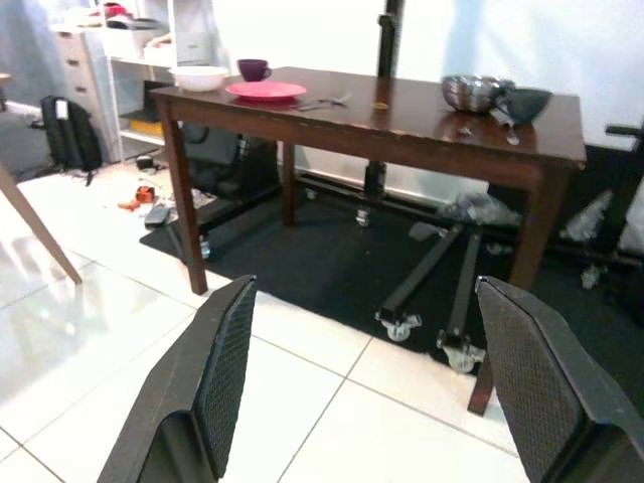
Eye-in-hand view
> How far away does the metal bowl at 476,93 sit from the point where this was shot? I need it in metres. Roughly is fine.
About 0.83 metres
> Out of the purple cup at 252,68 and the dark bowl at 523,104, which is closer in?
The dark bowl
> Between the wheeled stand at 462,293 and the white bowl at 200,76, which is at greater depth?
The wheeled stand
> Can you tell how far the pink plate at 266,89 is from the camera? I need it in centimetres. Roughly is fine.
About 99 centimetres
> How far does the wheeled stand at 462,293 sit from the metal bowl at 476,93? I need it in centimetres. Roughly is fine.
About 58 centimetres
